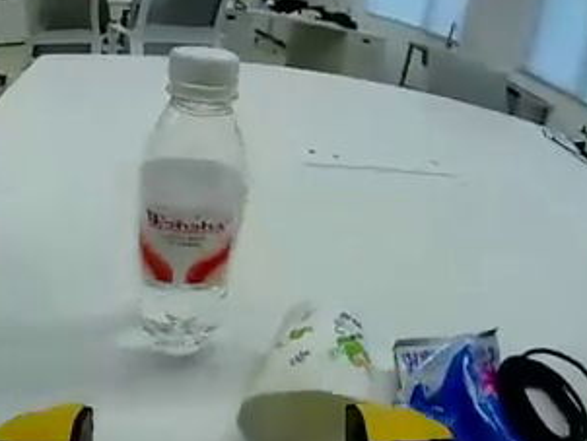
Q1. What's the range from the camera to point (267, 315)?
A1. About 11.3in

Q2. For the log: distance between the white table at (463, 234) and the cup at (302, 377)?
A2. About 14.4in

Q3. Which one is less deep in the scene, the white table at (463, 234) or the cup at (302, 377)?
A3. The cup

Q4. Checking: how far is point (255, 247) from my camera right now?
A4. About 13.9in

